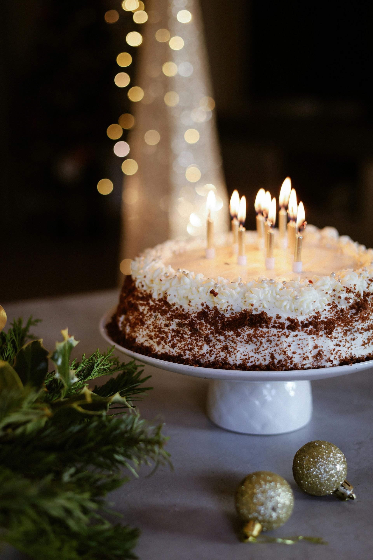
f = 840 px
Determine whether the gold glitter ornament ball at column 264, row 499 is narrower than 1.8 cm. No.
Estimate how far the gold ribbon at column 284, row 541 lies from the lit birthday candle at column 270, row 236 in the physical scene. Use cm. 26.8
In the real world, how wide is the lit birthday candle at column 270, row 236? Use cm. 0.6
Which is closer: the gold glitter ornament ball at column 264, row 499, the cake stand pedestal base at column 259, row 406? gold glitter ornament ball
please estimate depth for the holly leaf at column 64, row 359
Use cm. 58.0
